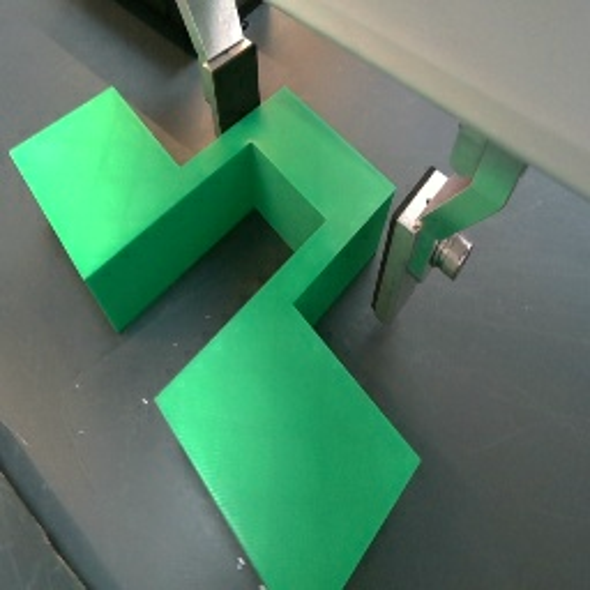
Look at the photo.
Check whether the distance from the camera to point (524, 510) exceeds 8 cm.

yes

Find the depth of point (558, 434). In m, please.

Roughly 0.131 m.

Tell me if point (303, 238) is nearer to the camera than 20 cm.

yes

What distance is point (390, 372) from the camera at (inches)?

5.5 in, roughly.

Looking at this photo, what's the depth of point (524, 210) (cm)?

Estimated at 17.3 cm.

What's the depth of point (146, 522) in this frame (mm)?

116 mm.

